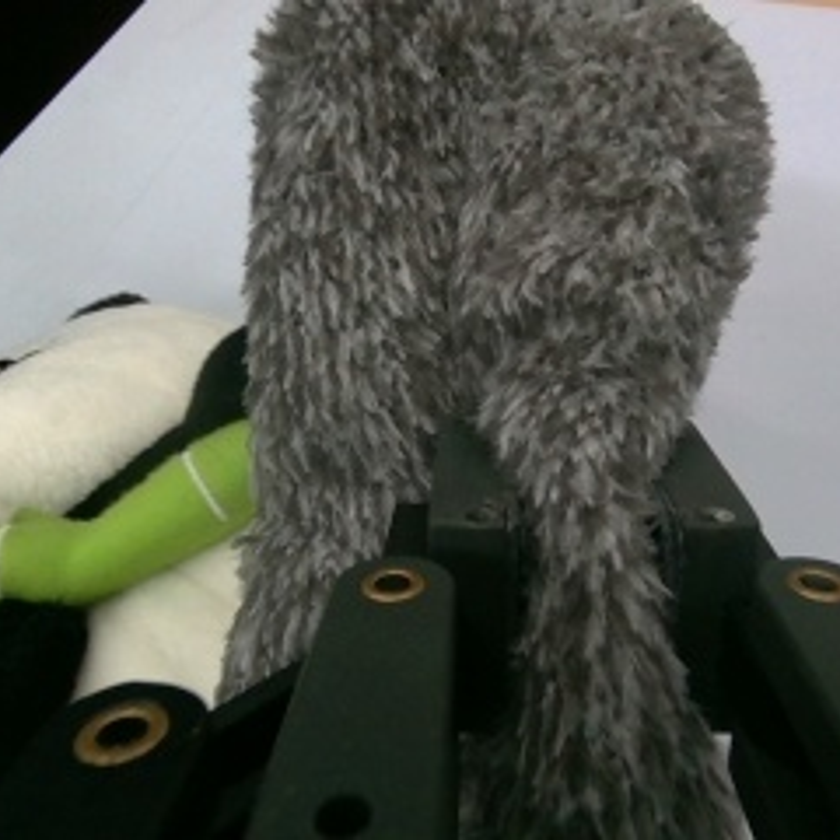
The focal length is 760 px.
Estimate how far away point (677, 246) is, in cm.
9.4
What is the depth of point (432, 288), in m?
0.11
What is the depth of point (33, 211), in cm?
42.5
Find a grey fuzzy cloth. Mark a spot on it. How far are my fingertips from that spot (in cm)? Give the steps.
Where the fingertips would meet: at (559, 463), depth ≈ 11.2 cm
Grey fuzzy cloth: at (495, 225), depth ≈ 10.2 cm
Forward = object depth − fingertip depth = 10.2 − 11.2 = -1.0 cm
Right of the fingertips ≈ -0.9 cm
Down from the fingertips ≈ -3.2 cm
Distance = √(forward² + right² + down²) = √((-1.0)² + (-0.9)² + (-3.2)²) = 3.5 cm
